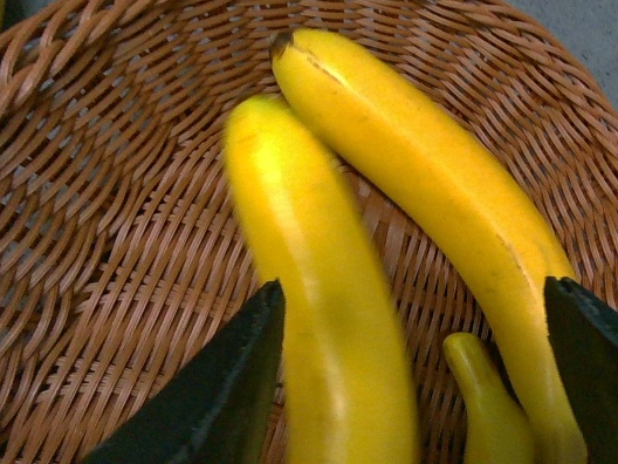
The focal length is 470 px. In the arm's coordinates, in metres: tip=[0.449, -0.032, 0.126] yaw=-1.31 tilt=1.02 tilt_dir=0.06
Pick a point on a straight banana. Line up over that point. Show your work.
Straight banana: at (499, 431)
Where the gripper would land: (332, 330)
Offset right in the image: about 0.070 m
Offset up in the image: about -0.028 m
Image right, in the arm's axes = (cos(yaw), sin(yaw)) = (cos(-1.31), sin(-1.31)) = (0.258, -0.966)
Image up, in the arm's axes = (-sin(yaw), cos(yaw)) = (0.966, 0.258)
Move = offset right * image right + offset up * image up = 0.070 * (0.258, -0.966) + (-0.028) * (0.966, 0.258) = (-0.009, -0.075) m
Target = tip + move = (0.449, -0.032) + (-0.009, -0.075) = (0.440, -0.107) m
Length of the move = sqrt((-0.009)^2 + (-0.075)^2) = 0.076 m
Lined up before moving (within 0.02 m)? 0.076 >= 0.02, so no
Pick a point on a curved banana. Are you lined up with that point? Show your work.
Curved banana: at (351, 97)
Where the gripper would land: (332, 330)
Offset right in the image: about 0.003 m
Offset up in the image: about 0.087 m
Image right, in the arm's axes = (cos(yaw), sin(yaw)) = (cos(-1.31), sin(-1.31)) = (0.258, -0.966)
Image up, in the arm's axes = (-sin(yaw), cos(yaw)) = (0.966, 0.258)
Move = offset right * image right + offset up * image up = 0.003 * (0.258, -0.966) + 0.087 * (0.966, 0.258) = (0.085, 0.020) m
Target = tip + move = (0.449, -0.032) + (0.085, 0.020) = (0.534, -0.012) m
Length of the move = sqrt(0.085^2 + 0.020^2) = 0.087 m
Lined up (within 0.02 m)? 0.087 >= 0.02, so no
